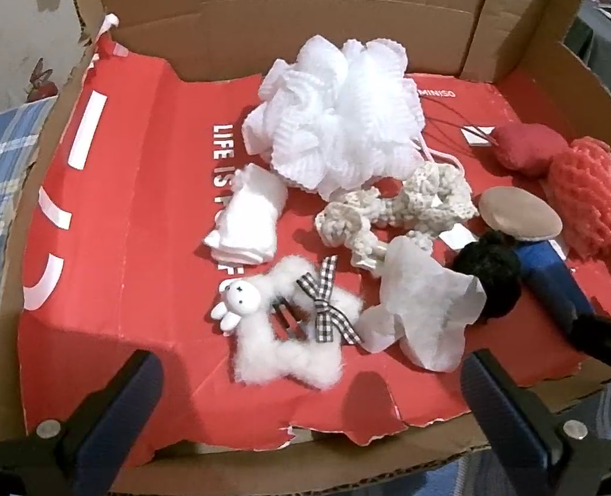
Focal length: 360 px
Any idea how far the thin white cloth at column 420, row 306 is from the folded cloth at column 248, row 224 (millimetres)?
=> About 86 mm
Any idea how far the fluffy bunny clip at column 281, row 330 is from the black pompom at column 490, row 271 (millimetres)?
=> About 99 mm
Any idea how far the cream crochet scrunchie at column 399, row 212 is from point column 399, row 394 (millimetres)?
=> About 87 mm
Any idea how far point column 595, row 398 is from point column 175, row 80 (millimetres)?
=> About 349 mm
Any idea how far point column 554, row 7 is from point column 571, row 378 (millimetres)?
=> About 287 mm
